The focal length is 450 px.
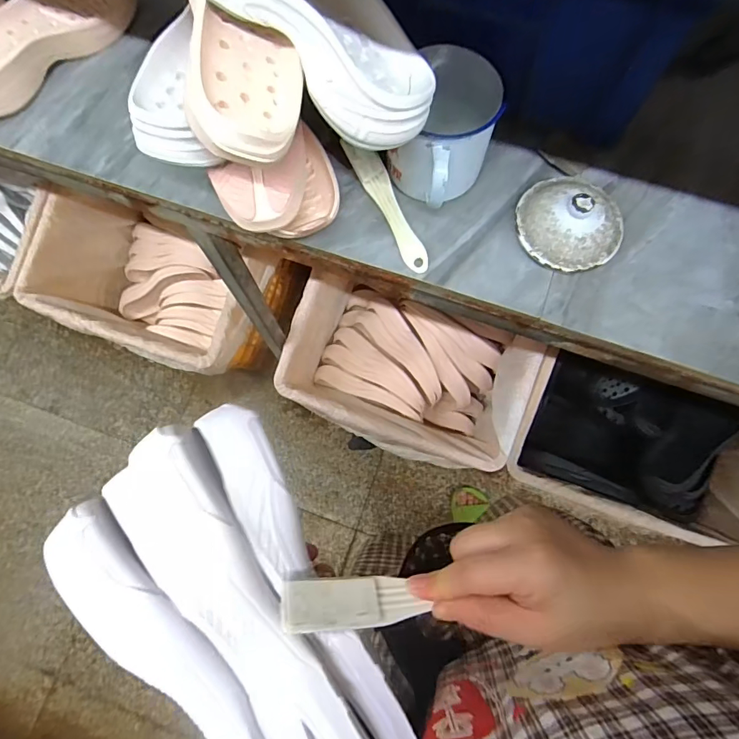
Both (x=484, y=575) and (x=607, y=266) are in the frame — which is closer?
(x=484, y=575)

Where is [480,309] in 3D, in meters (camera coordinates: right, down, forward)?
(0.110, -0.059, 0.448)

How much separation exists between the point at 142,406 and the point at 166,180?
43.85 inches

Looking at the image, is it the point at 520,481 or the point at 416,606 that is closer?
the point at 416,606

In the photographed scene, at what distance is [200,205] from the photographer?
47.3 centimetres

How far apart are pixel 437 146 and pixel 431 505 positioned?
1.074 m

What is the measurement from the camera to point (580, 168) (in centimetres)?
47.8

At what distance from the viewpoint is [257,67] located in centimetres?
34.3

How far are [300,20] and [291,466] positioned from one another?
1.135 meters

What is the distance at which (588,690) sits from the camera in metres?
0.225

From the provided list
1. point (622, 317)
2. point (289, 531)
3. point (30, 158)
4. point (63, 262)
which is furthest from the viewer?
point (63, 262)

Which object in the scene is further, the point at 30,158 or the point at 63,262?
the point at 63,262

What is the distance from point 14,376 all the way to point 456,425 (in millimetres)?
1380

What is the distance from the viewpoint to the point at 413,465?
1.308 metres

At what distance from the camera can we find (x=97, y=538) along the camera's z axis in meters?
0.251

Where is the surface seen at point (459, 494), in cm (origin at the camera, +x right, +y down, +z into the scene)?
(25.2, 34.7, 125.8)

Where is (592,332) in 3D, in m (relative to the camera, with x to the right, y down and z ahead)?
(0.212, -0.035, 0.429)

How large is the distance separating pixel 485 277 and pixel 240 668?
37.2cm

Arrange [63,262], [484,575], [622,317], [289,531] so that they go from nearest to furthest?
[484,575] → [289,531] → [622,317] → [63,262]

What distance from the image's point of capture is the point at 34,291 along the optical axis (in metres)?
0.976

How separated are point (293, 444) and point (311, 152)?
3.230 feet

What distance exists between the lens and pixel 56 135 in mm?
501

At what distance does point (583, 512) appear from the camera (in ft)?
2.734
